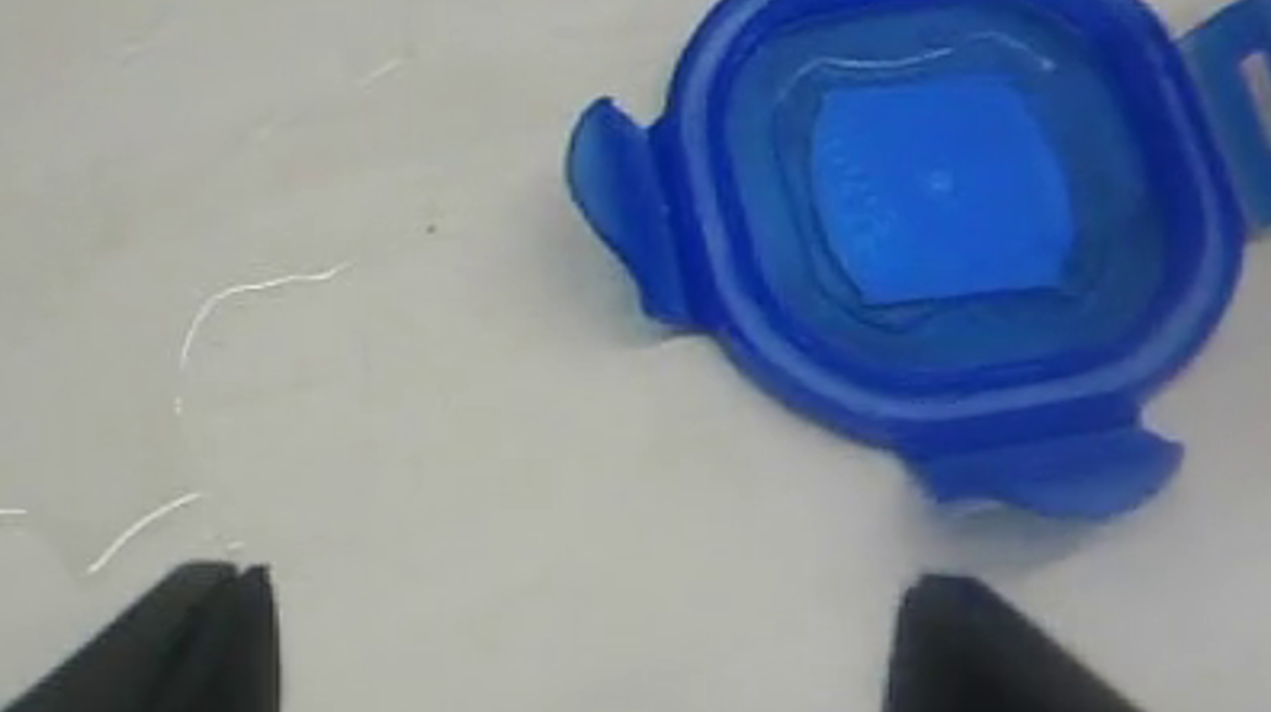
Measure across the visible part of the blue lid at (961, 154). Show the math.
Physical size ≈ 8.8 cm
Endpoints: (711, 14), (1226, 304)
Size in the image = √((1226 − 711)² + (304 − 14)²) = 591 px
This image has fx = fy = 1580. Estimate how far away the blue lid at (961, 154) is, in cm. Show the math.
Distance = focal length × physical size ÷ size in the image = 1580 × 8.8 ÷ 591 = 23.5 cm
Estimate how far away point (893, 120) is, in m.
0.246
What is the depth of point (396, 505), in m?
0.225
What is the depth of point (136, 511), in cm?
22.4
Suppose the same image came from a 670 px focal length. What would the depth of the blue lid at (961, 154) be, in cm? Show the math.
Distance = focal length × physical size ÷ size in the image = 670 × 8.8 ÷ 591 = 10.0 cm
